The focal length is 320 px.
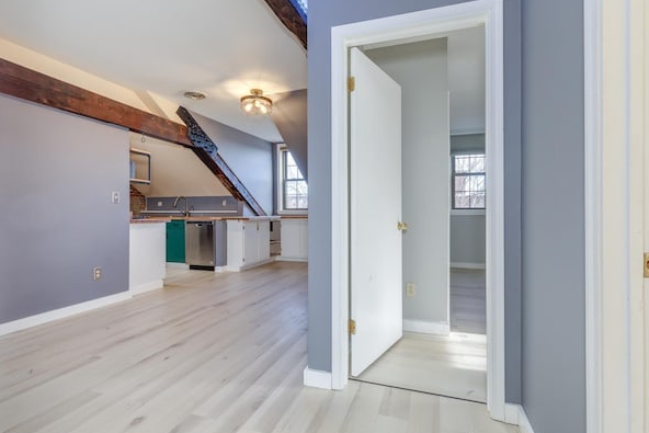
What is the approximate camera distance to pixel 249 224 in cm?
562

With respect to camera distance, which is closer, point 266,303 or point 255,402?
point 255,402

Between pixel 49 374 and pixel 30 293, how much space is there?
4.33 ft

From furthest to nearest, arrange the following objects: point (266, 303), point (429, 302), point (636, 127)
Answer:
1. point (266, 303)
2. point (429, 302)
3. point (636, 127)

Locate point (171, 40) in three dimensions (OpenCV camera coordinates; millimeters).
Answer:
(-1335, -1546, 2802)

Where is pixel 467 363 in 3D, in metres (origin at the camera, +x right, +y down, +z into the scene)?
(0.96, 0.98, 2.13)

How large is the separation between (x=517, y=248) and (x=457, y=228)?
14.3 ft

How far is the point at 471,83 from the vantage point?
3.63 meters

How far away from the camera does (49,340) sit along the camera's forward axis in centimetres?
260

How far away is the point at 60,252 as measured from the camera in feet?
10.4

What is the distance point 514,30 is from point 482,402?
74.1 inches

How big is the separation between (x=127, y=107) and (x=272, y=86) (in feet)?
5.59

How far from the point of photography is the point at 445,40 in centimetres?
259

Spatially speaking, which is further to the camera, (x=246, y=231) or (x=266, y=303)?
(x=246, y=231)

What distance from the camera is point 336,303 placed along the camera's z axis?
180cm

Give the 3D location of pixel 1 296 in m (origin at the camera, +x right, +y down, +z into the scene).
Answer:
(-2.69, 0.66, 2.76)

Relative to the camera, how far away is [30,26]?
261cm

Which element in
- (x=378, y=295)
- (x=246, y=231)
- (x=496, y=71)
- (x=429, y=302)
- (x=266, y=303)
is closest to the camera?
(x=496, y=71)

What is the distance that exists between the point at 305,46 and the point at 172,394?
2711 mm

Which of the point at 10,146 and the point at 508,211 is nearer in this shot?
the point at 508,211

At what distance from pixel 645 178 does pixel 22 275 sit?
4.07m

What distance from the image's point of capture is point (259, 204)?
21.3 feet

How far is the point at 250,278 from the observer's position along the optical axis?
15.7ft
